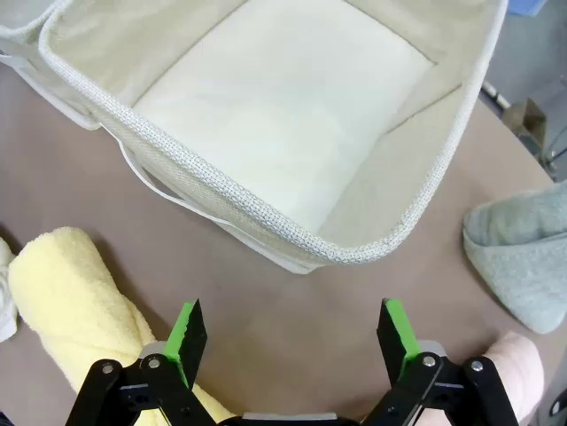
The surface at <53, 14> is how far from the camera? Answer in inches. Roughly is fine. Answer: approx. 5 inches
which of the surface at <510, 94> and the surface at <263, 93> does the camera see from farther away Answer: the surface at <510, 94>
Depth reading at the surface at <128, 43>? Answer in inches. Roughly is fine. Answer: approx. 8 inches
